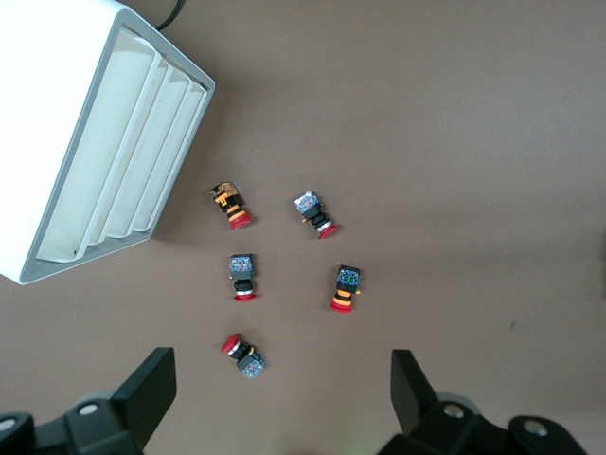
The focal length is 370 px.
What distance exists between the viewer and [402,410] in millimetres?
133

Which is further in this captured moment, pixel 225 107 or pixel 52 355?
pixel 52 355

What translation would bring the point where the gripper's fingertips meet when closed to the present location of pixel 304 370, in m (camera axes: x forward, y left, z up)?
(0.500, -0.008, -0.189)

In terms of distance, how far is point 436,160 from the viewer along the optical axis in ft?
1.967

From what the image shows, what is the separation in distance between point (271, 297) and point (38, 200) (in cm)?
38.6

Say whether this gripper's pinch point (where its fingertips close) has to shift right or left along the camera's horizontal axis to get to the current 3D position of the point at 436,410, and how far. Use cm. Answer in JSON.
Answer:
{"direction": "right", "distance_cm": 4.9}

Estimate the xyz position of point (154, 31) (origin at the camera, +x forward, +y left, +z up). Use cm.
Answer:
(37.0, 15.4, 20.3)

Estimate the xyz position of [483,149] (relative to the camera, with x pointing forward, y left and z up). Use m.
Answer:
(0.594, -0.289, 0.134)

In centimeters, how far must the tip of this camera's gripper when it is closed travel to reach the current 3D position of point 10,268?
34.0

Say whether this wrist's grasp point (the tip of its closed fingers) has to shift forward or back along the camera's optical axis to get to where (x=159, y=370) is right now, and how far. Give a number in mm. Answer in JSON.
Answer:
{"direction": "back", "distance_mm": 28}

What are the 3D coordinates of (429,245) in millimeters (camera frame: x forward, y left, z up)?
(621, -209, -23)

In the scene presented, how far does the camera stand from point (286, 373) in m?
0.666

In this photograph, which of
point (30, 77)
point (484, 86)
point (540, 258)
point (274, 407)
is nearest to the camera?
point (30, 77)

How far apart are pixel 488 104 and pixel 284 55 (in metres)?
0.335

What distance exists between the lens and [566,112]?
0.581 metres

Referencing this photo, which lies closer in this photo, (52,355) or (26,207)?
(26,207)

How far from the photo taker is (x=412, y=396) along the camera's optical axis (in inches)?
4.67

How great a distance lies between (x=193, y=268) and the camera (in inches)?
25.35

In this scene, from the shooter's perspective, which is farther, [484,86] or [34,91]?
[484,86]

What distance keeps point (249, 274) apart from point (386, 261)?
234 millimetres

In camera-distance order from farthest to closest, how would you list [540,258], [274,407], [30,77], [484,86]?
[274,407], [540,258], [484,86], [30,77]

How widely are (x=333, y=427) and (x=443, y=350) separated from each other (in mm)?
248

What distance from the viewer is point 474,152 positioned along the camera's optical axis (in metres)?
0.595

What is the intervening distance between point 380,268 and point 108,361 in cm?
52.8

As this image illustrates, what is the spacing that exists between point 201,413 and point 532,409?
23.98 inches

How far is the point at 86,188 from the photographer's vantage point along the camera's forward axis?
0.397m

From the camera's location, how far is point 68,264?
0.420 meters
